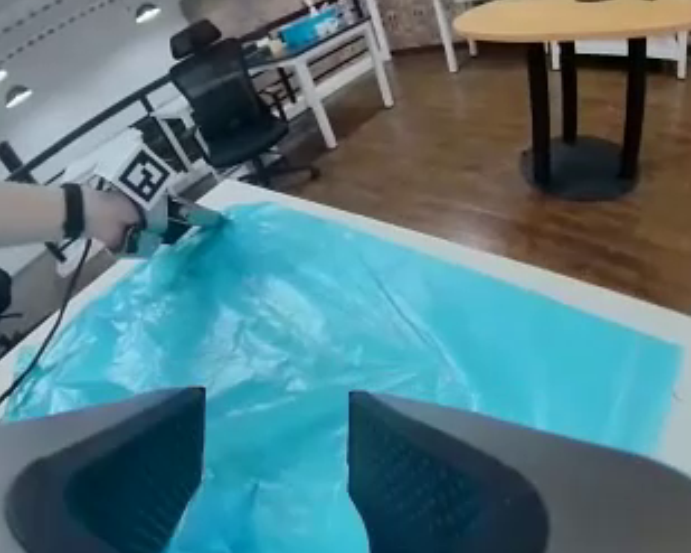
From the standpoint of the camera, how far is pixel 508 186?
1.541m

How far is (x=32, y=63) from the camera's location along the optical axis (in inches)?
131.99

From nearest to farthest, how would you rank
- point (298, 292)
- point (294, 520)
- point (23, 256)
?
point (294, 520) → point (298, 292) → point (23, 256)

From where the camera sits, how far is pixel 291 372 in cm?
30.1

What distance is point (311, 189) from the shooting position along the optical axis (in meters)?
2.074

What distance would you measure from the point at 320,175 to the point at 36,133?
5.460 m

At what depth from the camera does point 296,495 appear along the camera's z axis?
0.740ft

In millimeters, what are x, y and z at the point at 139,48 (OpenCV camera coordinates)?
(-3684, -4154, 4542)

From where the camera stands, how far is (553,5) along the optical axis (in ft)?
3.230

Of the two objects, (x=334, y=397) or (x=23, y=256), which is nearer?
(x=334, y=397)

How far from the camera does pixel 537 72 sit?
1096 mm

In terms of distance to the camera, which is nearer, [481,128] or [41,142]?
[481,128]

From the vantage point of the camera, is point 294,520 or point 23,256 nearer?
point 294,520

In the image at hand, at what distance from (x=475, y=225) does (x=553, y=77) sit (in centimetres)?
174.8

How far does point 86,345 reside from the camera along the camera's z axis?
39.5 centimetres

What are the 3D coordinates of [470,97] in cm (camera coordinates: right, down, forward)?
(98.7, -130.0, 229.6)

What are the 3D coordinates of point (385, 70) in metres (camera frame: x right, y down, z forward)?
(0.525, -2.270, 3.375)

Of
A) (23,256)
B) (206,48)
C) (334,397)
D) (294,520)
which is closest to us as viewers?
(294,520)

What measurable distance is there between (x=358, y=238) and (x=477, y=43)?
391.5 cm

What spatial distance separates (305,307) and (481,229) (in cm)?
125.7

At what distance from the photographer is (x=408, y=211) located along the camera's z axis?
1649 mm

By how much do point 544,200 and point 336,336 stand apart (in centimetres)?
146.3

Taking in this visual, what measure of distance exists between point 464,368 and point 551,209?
4.609 ft
